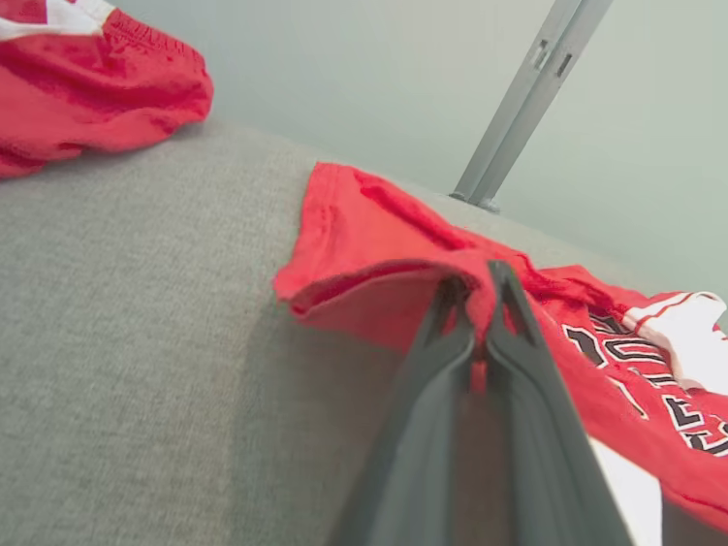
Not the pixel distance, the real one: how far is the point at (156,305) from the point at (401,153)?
53.2 centimeters

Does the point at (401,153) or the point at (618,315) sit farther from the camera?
The point at (401,153)

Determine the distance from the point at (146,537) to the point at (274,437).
5.1 centimeters

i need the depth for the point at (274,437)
20.0 centimeters

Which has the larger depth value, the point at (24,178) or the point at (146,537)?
The point at (24,178)

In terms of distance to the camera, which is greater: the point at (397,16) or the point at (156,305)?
The point at (397,16)

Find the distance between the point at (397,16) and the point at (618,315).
46.0 centimeters

